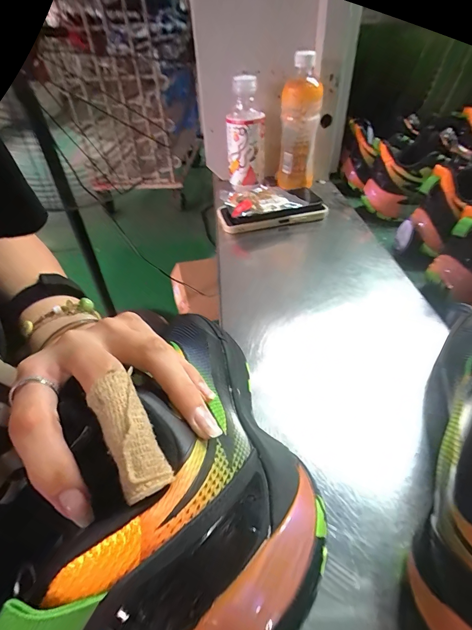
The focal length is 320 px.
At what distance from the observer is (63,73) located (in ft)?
5.448

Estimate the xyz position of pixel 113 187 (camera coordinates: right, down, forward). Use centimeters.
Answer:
(-74.9, -78.2, 199.0)

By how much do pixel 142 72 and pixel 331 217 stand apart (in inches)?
62.24

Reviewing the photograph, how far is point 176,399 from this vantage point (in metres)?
0.153

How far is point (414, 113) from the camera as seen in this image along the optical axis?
1.862ft

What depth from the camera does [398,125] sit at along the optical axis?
0.591 meters

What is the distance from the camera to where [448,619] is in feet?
0.471

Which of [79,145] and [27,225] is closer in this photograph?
[27,225]

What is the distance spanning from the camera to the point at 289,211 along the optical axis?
0.496 metres

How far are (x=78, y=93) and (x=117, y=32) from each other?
1.268 feet

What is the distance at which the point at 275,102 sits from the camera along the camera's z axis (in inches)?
22.36

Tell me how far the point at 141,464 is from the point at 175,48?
2.838 metres

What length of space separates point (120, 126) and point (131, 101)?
145 millimetres

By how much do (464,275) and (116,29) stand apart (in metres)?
1.840

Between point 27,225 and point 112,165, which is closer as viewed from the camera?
point 27,225

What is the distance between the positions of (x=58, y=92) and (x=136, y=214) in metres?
0.719

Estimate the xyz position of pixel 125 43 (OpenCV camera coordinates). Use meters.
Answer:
(-0.501, -1.233, 1.474)

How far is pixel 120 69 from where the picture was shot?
5.152 feet

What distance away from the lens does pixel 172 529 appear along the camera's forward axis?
11.6 cm

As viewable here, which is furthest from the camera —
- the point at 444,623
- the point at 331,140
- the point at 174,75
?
the point at 174,75

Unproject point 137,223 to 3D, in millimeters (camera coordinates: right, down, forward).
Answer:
(-632, -589, 2088)

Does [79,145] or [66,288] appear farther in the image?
[79,145]

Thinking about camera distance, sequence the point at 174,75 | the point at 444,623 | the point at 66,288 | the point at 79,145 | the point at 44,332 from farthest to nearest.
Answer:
the point at 174,75 > the point at 79,145 > the point at 66,288 > the point at 44,332 > the point at 444,623
